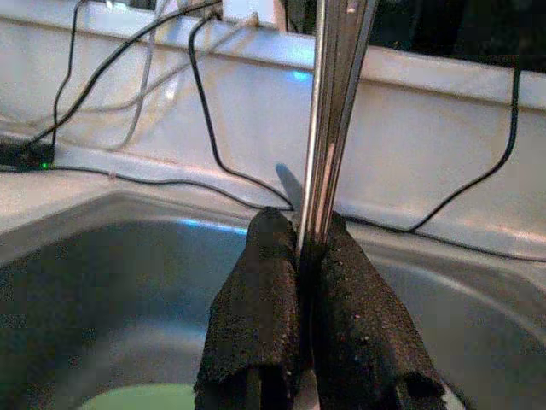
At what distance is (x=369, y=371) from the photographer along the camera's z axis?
5.5 cm

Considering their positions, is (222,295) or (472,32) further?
(472,32)

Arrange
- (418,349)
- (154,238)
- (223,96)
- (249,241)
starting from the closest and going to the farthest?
(418,349) → (249,241) → (154,238) → (223,96)

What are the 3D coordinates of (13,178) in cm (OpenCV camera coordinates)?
(-34.8, -3.1, 45.0)

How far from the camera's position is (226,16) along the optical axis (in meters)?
0.419

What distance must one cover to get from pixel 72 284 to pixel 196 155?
0.802 ft

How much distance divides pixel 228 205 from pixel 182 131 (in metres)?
0.129

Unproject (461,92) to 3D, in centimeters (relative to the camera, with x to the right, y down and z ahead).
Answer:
(23.2, -13.6, 42.0)

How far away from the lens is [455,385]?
1.252 ft

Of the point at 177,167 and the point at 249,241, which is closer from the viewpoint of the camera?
the point at 249,241

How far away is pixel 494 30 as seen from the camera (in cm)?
45.5

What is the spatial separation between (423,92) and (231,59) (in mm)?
260

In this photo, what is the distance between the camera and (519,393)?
0.316 metres

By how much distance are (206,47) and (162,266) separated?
0.933 ft

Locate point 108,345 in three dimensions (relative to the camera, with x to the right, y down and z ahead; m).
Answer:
(-0.196, 0.169, 0.400)

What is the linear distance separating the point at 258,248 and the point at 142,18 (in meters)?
0.477

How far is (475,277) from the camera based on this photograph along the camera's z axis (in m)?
0.407

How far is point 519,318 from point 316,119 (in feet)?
1.265

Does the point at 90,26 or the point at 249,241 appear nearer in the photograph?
the point at 249,241

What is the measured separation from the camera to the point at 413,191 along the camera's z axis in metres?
0.484

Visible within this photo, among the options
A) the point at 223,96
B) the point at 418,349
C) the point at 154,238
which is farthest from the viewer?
the point at 223,96

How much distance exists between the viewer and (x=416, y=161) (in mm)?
471

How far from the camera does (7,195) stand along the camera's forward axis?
1.318 feet
